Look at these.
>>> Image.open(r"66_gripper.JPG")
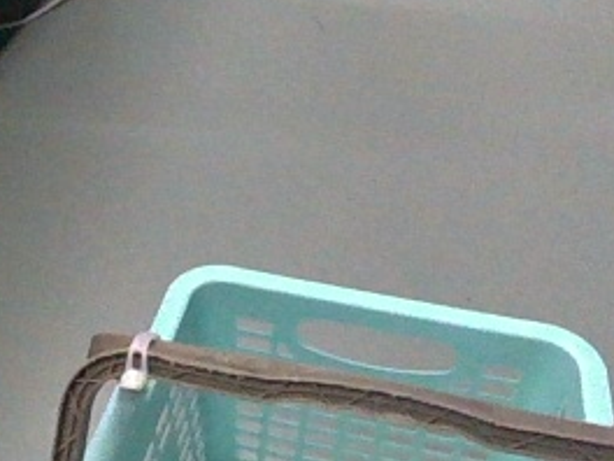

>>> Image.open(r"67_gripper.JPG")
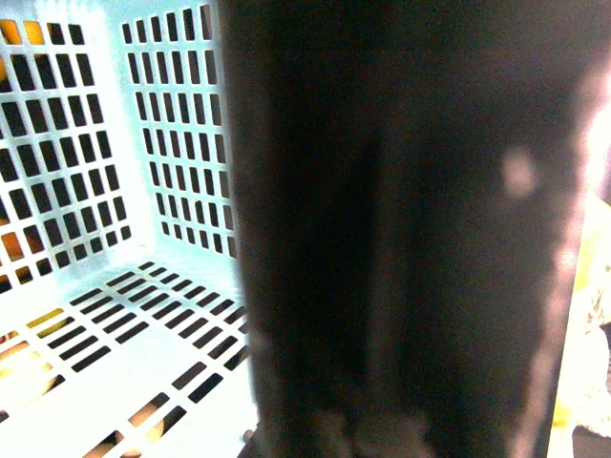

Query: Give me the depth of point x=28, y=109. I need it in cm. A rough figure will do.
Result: 26
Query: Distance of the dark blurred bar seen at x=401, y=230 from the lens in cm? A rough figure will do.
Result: 11
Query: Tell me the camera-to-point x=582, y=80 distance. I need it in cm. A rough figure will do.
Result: 10
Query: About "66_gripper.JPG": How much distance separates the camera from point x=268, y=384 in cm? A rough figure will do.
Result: 41
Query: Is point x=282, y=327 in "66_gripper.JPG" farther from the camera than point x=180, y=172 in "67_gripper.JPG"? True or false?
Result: True.
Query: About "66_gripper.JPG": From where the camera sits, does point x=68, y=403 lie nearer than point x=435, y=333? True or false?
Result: True.
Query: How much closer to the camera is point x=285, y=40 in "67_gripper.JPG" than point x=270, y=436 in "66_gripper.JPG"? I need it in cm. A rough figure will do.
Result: 59
